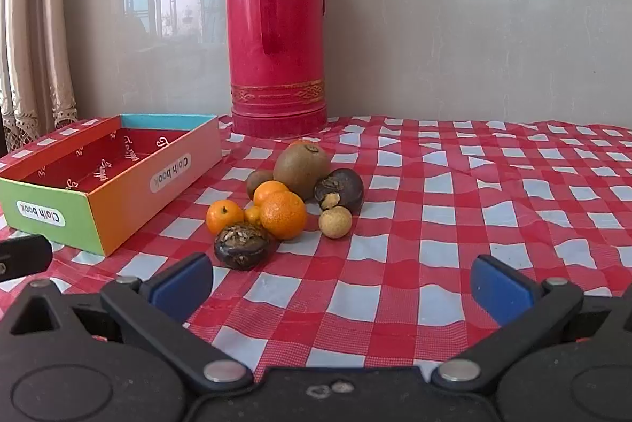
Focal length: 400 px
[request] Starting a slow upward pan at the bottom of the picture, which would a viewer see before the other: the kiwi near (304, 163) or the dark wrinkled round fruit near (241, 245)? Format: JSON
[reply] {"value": "the dark wrinkled round fruit"}
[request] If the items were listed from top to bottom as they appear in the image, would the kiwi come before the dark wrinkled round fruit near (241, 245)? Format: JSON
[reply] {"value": "yes"}
